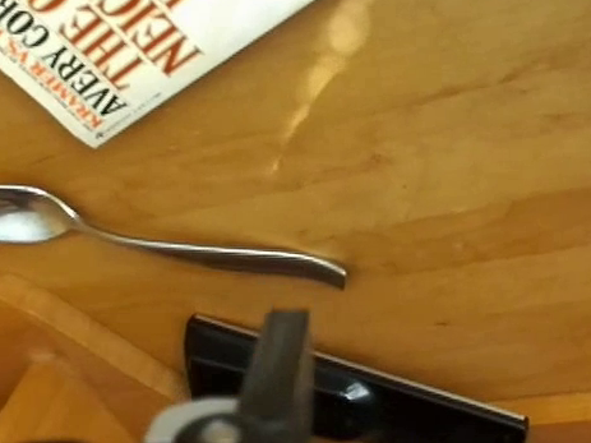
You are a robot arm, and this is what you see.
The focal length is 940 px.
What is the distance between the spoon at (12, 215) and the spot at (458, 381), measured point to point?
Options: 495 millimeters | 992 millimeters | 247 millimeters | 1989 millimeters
247 millimeters
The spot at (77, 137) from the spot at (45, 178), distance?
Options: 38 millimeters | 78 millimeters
38 millimeters
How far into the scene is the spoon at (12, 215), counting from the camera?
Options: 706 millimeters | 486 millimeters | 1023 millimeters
486 millimeters
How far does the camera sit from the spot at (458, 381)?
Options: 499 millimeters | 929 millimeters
499 millimeters
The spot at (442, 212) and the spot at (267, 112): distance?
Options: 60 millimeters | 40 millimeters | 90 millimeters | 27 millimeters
90 millimeters
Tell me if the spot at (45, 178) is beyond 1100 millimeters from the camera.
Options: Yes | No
No
